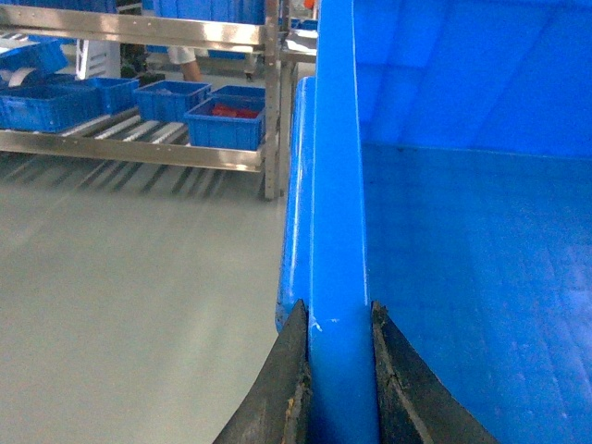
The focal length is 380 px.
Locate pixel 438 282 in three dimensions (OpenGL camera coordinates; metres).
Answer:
(0.094, -0.037, -0.265)

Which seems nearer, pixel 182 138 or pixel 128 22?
pixel 128 22

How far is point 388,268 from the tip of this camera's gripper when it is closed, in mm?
188

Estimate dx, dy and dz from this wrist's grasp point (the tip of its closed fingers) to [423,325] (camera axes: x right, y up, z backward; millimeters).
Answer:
(69, -40, -149)

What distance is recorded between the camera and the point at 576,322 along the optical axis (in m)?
0.270

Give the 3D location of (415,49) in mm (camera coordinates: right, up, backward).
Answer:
(73, 121, -249)

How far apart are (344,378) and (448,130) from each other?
0.283m

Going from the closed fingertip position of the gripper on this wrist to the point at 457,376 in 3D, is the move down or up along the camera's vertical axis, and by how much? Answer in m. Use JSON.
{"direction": "down", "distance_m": 0.068}

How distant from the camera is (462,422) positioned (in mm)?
63

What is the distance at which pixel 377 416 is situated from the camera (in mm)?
78

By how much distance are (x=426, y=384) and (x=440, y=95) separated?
0.264m

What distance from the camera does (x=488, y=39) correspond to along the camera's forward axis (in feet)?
0.776

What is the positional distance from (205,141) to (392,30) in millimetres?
1587

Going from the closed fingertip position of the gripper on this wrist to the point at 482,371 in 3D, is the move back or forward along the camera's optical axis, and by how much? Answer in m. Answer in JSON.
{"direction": "forward", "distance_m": 0.134}

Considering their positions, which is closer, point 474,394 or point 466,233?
point 474,394

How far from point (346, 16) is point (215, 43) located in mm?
1444

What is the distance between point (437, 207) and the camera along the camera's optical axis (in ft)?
0.996

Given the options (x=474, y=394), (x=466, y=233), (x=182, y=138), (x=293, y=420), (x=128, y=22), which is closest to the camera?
(x=293, y=420)

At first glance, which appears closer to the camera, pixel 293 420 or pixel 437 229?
pixel 293 420

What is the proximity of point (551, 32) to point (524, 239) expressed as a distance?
144 mm

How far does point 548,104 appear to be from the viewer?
30.3cm

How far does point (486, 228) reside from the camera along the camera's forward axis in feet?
0.958

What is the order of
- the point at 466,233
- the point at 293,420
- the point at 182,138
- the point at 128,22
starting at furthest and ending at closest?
the point at 182,138, the point at 128,22, the point at 466,233, the point at 293,420

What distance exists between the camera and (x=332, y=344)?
83 millimetres

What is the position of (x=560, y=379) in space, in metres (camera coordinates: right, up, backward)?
(0.163, -0.096, -0.240)

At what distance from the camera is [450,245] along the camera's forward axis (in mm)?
283

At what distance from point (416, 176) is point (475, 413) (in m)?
0.185
